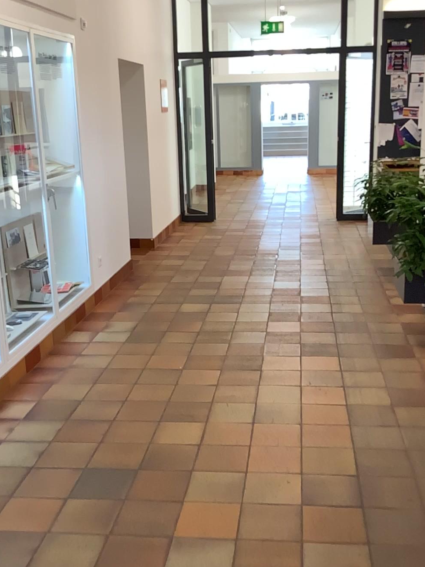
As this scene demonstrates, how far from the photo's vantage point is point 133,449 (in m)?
3.38

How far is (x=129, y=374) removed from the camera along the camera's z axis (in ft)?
14.2

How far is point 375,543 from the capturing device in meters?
2.60

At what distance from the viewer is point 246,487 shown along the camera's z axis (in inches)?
118

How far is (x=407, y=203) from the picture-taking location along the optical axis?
15.2 ft

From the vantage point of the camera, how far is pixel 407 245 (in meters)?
4.60

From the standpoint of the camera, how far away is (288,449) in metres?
3.33

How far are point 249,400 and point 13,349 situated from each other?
1503 mm

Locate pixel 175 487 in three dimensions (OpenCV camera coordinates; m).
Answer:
(-0.16, 0.90, 3.03)

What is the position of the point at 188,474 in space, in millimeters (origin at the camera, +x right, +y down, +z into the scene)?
(-110, 873, 3131)

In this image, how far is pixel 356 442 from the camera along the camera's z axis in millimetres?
3360

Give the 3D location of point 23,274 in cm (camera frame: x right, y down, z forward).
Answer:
(-123, -6, 446)

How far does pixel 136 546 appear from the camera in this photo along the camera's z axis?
104 inches
